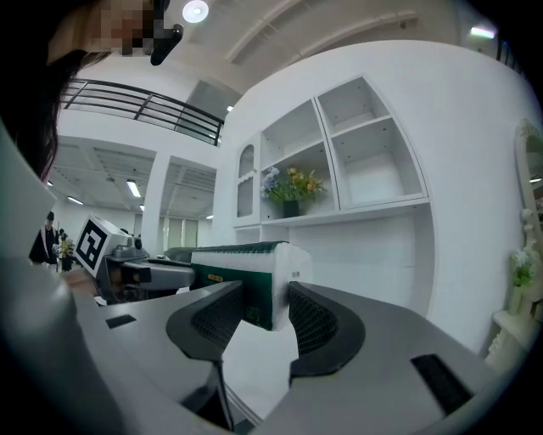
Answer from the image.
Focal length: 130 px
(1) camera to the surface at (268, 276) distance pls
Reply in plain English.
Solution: The surface at (268, 276) is at a depth of 10.0 cm.
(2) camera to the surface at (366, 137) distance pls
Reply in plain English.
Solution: The surface at (366, 137) is at a depth of 41.6 cm.
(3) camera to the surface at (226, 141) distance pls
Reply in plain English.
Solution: The surface at (226, 141) is at a depth of 196.0 cm.
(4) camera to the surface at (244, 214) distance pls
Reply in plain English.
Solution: The surface at (244, 214) is at a depth of 80.0 cm.
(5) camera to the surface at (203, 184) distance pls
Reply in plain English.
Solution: The surface at (203, 184) is at a depth of 283.1 cm.
